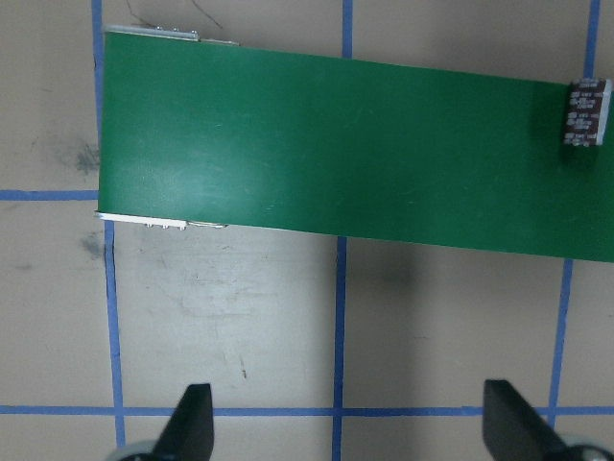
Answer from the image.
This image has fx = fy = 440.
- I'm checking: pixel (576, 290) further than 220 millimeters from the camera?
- yep
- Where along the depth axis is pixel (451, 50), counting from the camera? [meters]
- around 0.439 meters
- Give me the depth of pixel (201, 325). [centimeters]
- around 47.5 centimeters
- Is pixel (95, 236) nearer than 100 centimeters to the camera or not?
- yep
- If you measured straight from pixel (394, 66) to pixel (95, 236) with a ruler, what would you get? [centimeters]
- around 33.8 centimeters
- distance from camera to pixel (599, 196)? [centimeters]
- around 39.8 centimeters
